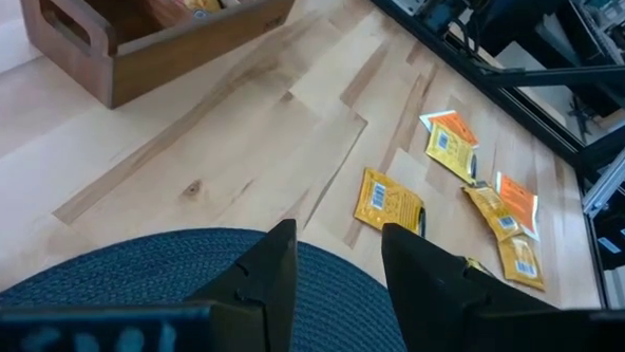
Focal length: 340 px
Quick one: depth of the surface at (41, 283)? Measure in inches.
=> 6.9
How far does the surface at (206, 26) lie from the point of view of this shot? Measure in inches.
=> 10.8
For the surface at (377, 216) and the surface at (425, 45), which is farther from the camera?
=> surface at (425, 45)
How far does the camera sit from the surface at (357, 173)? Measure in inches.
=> 13.1
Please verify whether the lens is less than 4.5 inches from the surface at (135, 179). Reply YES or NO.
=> NO
